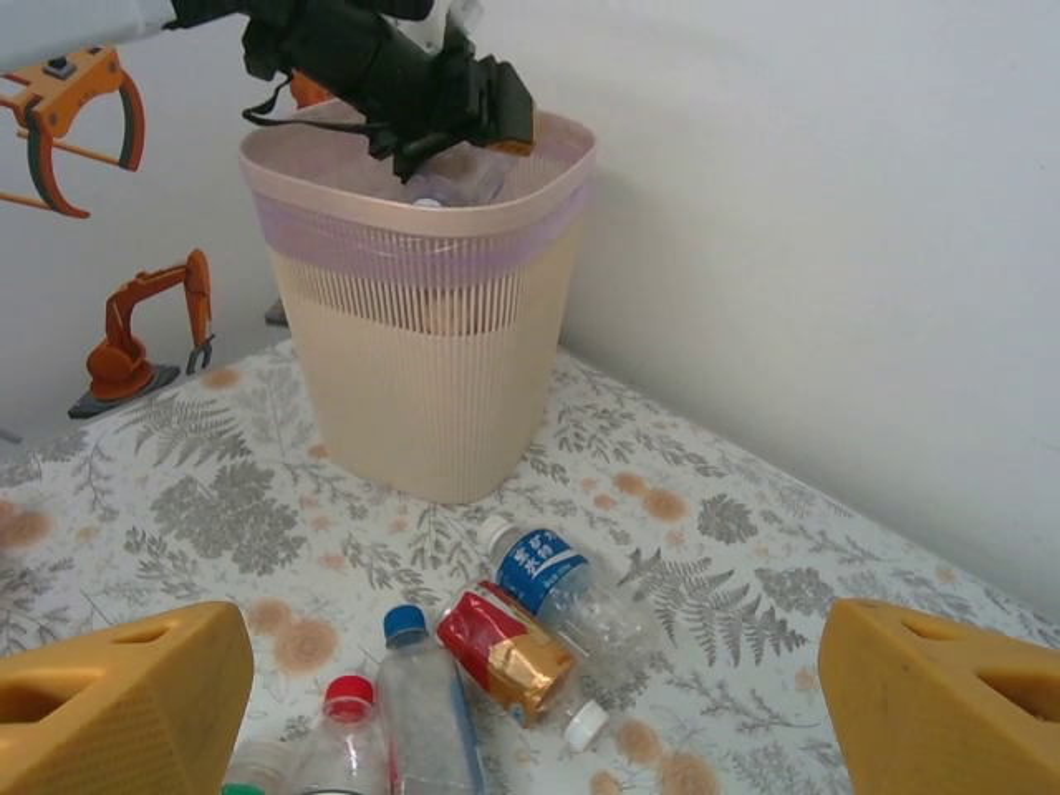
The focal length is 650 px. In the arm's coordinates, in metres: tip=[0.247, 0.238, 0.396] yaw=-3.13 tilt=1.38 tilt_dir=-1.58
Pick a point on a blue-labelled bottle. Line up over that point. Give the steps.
Blue-labelled bottle: at (554, 580)
Going straight down, the gripper lands: below the image
Gap right in the image ≈ 0.040 m
Gap up in the image ≈ 0.251 m
Image right, in the arm's axes = (cos(yaw), sin(yaw)) = (cos(-3.13), sin(-3.13)) = (-1.000, -0.012)
Image up, in the arm's axes = (-sin(yaw), cos(yaw)) = (0.012, -1.000)
Move = gap right × image right + gap up × image up = 0.040 × (-1.000, -0.012) + 0.251 × (0.012, -1.000) = (-0.037, -0.251) m
Goal = tip + move = (0.247, 0.238) + (-0.037, -0.251) = (0.210, -0.013) m
Length of the move = √((-0.037)² + (-0.251)²) = 0.254 m
Lined up to begin with (within 0.02 m)? 0.254 ≥ 0.02, so no
